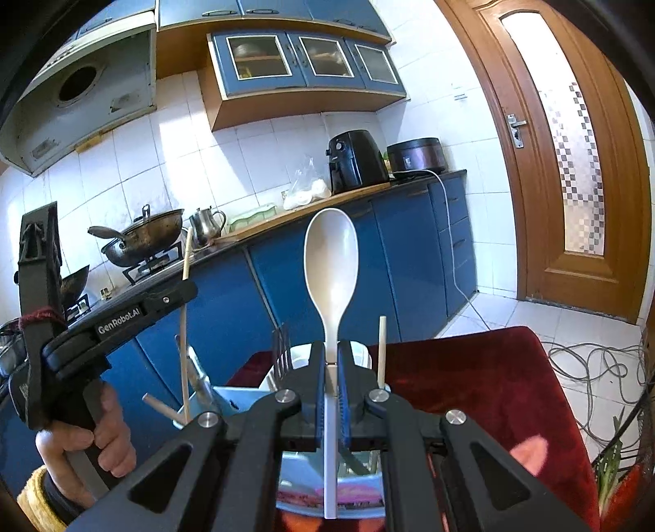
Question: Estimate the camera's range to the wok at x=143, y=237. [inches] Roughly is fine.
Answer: 23 inches

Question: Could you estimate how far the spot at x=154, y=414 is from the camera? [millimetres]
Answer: 529 millimetres

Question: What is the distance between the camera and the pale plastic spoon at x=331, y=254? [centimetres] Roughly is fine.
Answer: 14 centimetres

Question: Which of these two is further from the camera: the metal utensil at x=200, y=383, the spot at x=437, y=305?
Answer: The spot at x=437, y=305

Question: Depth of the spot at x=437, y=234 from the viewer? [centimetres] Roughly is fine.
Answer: 110 centimetres

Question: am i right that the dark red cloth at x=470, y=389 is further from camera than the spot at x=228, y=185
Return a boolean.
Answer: False

